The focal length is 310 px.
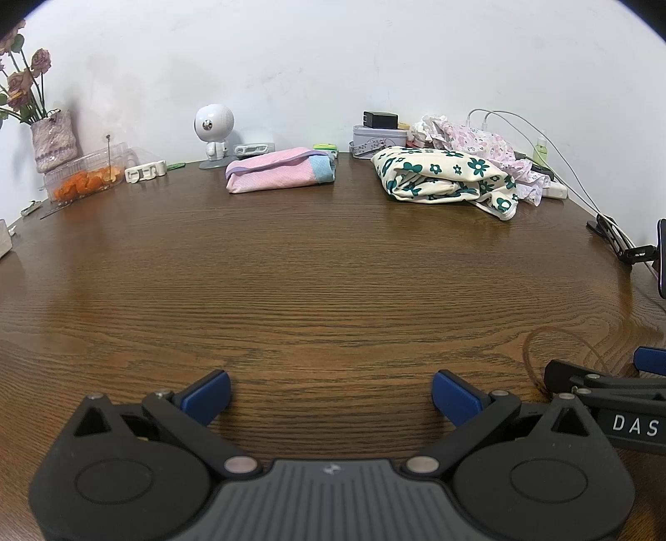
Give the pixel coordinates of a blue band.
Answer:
(322, 169)

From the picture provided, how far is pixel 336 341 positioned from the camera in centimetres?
18.6

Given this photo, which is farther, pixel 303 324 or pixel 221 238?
pixel 221 238

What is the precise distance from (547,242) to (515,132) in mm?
444

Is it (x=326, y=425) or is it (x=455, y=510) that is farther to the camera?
(x=326, y=425)

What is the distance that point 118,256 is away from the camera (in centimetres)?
27.3

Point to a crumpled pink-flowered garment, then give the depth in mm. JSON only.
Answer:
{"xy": [478, 139], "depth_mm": 459}

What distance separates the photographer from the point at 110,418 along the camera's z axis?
0.07 meters

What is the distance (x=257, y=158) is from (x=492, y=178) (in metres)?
0.34

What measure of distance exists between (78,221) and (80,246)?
0.444ft

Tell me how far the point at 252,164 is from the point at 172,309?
11.49 inches

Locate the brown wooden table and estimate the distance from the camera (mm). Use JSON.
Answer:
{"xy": [316, 266], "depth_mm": 251}

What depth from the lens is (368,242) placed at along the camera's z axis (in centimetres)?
28.3

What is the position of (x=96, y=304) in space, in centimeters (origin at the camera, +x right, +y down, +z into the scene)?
(-20.4, 0.2, 21.0)

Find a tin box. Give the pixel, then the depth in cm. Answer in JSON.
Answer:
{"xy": [375, 135], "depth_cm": 53.7}

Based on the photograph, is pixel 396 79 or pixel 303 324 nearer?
pixel 303 324

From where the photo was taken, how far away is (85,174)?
1.615 ft

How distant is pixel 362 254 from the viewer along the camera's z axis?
267mm

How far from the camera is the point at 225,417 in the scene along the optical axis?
143 millimetres

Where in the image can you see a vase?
(52, 141)

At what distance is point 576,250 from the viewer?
0.976ft

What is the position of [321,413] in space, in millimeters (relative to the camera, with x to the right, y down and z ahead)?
(-6, 55, 147)
